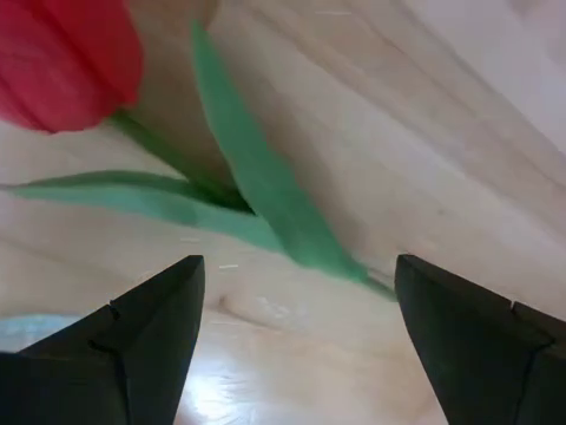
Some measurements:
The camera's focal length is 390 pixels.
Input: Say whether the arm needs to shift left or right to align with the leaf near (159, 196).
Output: Left
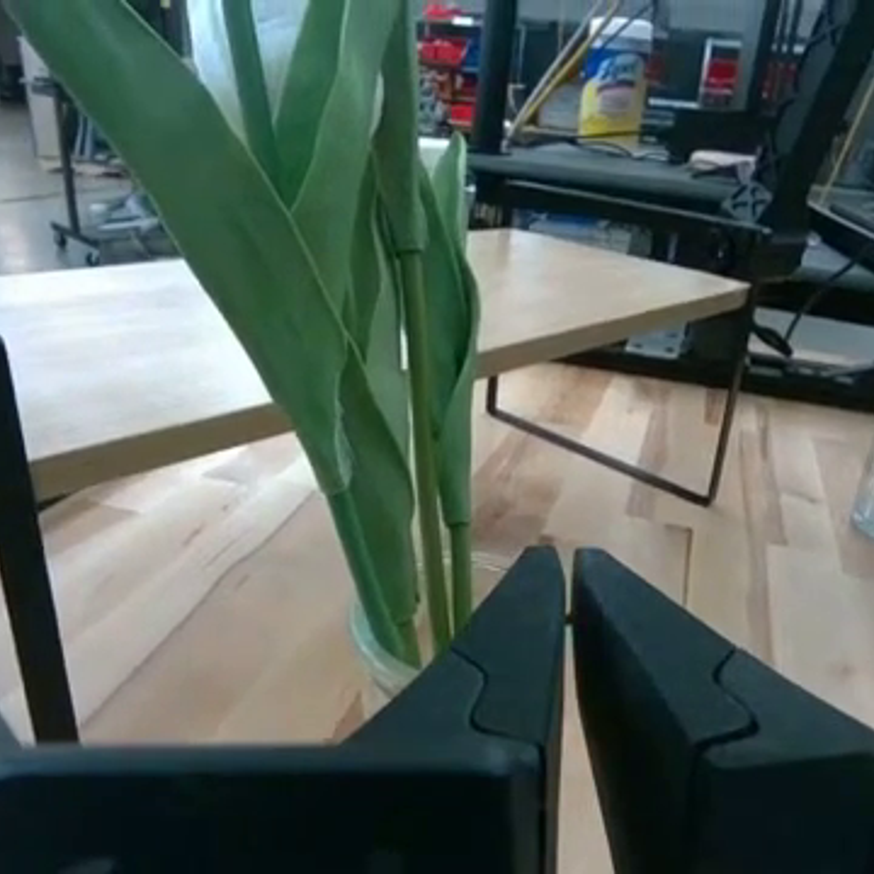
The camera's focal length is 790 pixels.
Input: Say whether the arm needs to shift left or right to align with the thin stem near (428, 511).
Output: Left
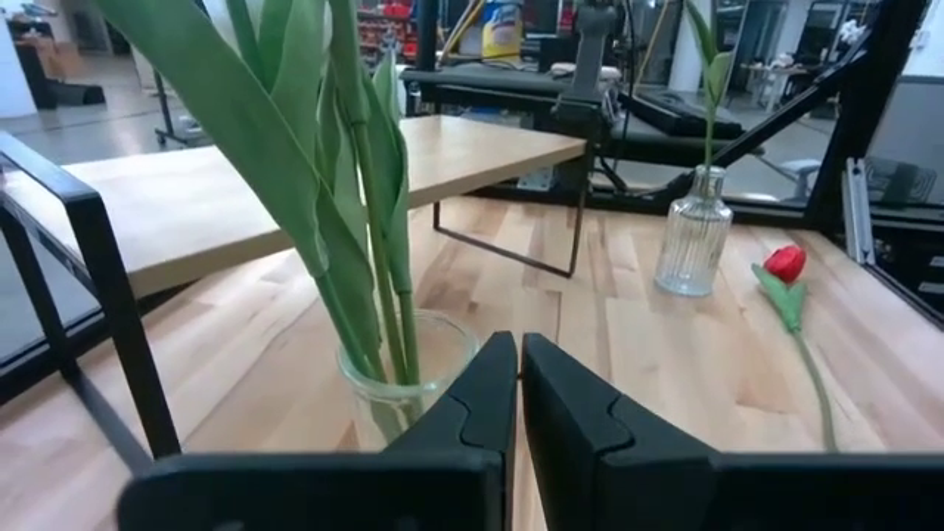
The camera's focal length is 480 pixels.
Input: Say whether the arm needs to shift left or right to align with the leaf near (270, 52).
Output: Left
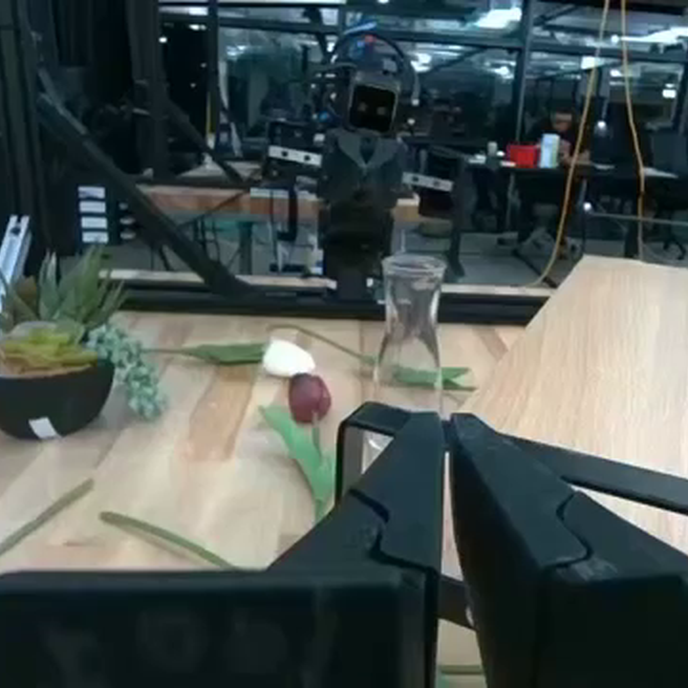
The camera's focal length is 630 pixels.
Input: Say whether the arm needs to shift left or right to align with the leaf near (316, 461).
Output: Left
